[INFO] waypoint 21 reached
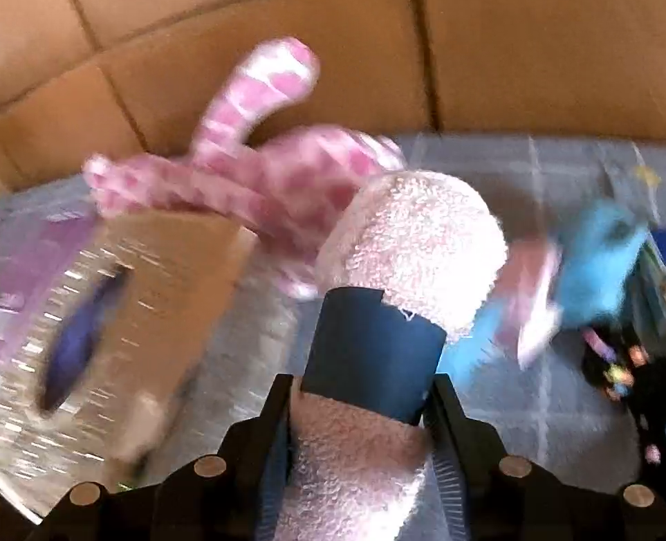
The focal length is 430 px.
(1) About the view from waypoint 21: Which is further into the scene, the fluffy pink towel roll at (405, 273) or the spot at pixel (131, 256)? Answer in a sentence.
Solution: Between the fluffy pink towel roll at (405, 273) and the spot at pixel (131, 256), the more distant from the lens is the spot at pixel (131, 256).
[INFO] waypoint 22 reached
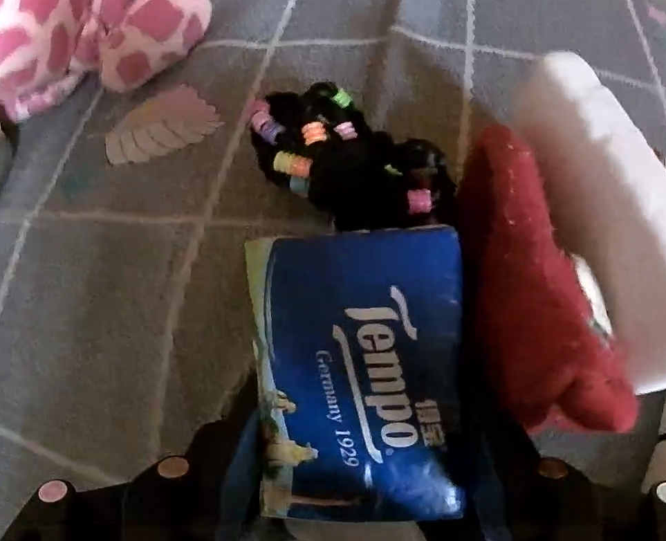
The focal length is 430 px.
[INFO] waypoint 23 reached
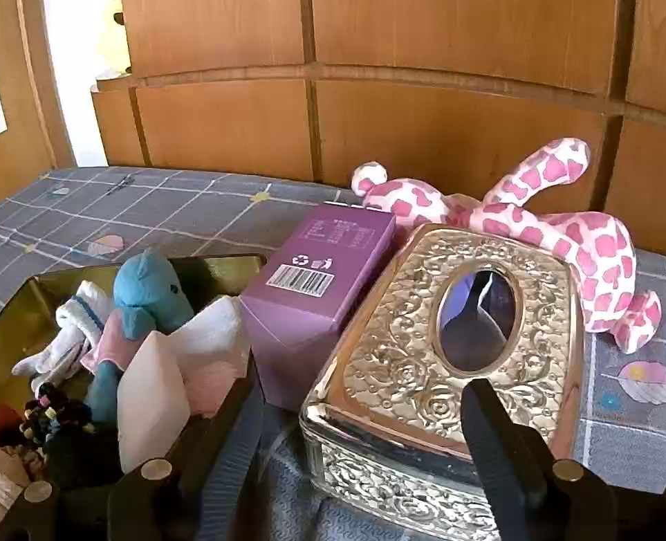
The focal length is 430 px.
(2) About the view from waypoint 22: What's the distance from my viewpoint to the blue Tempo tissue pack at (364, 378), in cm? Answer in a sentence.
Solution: Along the camera's viewing axis, the blue Tempo tissue pack at (364, 378) is 9.2 cm out.
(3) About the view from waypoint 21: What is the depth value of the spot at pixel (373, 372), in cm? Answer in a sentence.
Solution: The image puts the spot at pixel (373, 372) at a depth of 10.0 cm.
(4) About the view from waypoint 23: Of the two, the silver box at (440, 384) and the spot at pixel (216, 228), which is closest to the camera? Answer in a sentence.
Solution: Between the spot at pixel (216, 228) and the silver box at (440, 384), the nearer to the camera turns out to be the silver box at (440, 384).
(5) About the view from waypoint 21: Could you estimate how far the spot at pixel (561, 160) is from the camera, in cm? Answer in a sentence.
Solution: The spot at pixel (561, 160) is at a depth of 32.2 cm.
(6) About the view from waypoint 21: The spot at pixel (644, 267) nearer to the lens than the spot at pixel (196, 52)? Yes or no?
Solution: yes
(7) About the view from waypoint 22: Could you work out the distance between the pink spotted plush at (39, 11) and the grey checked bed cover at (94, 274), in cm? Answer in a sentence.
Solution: The straight-line distance between the pink spotted plush at (39, 11) and the grey checked bed cover at (94, 274) is 13.1 cm.
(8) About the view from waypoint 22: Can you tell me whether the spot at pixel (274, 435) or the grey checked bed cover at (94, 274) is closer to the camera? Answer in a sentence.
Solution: Out of the spot at pixel (274, 435) and the grey checked bed cover at (94, 274), closest to the camera is the spot at pixel (274, 435).
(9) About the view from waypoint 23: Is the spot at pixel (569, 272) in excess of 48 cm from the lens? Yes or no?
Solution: no
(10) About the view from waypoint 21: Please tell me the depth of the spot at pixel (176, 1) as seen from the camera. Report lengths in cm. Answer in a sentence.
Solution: The range from the camera to the spot at pixel (176, 1) is 36.3 cm.
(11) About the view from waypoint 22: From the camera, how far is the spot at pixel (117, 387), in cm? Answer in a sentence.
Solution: The distance between the camera and the spot at pixel (117, 387) comes out to 14.1 cm.
